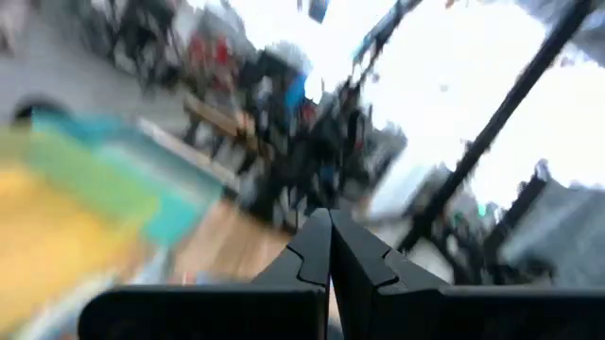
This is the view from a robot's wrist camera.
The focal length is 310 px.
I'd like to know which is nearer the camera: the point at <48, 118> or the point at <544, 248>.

The point at <48, 118> is closest.

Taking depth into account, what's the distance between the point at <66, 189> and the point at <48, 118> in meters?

~0.11 m

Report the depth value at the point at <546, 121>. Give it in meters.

Depth: 2.96 m.

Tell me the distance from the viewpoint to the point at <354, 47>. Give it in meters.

The depth is 3.63 m.

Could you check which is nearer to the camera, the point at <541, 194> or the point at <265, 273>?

The point at <265, 273>, by the look of it.

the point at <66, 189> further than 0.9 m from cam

no

